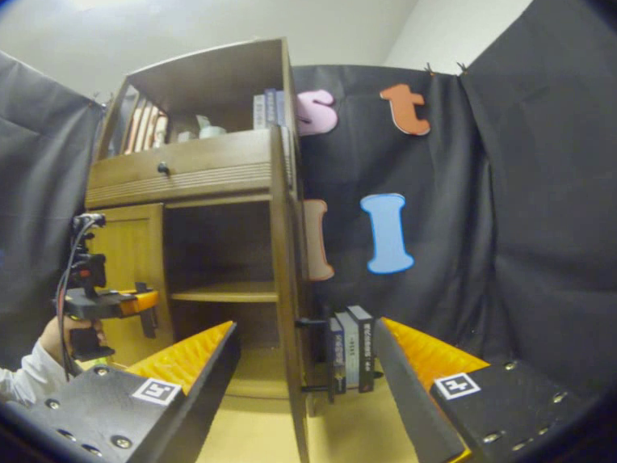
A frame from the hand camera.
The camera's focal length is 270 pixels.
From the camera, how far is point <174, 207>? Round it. 48 cm
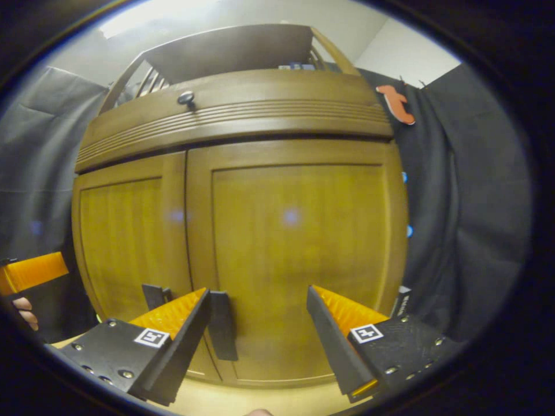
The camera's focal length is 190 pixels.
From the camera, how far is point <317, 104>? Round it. 23 cm
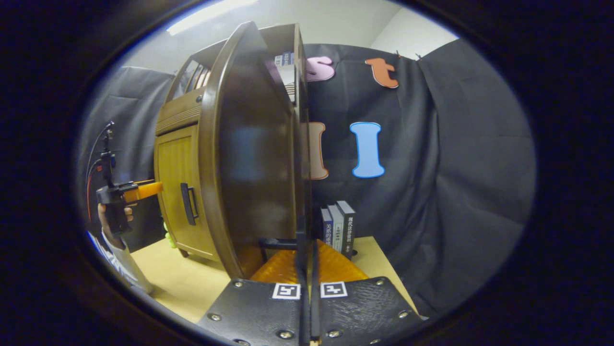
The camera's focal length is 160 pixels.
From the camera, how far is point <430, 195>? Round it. 58 cm
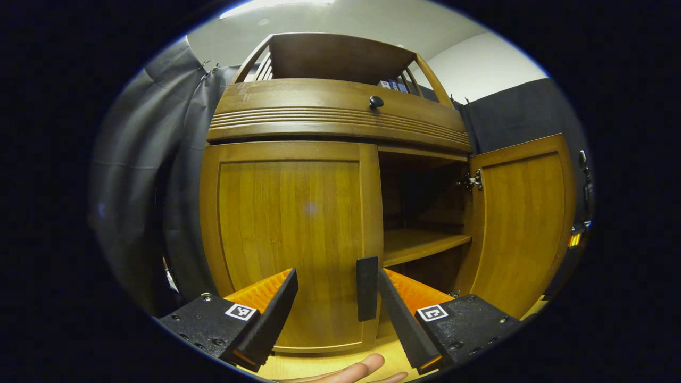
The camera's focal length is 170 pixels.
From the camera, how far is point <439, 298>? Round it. 8 cm
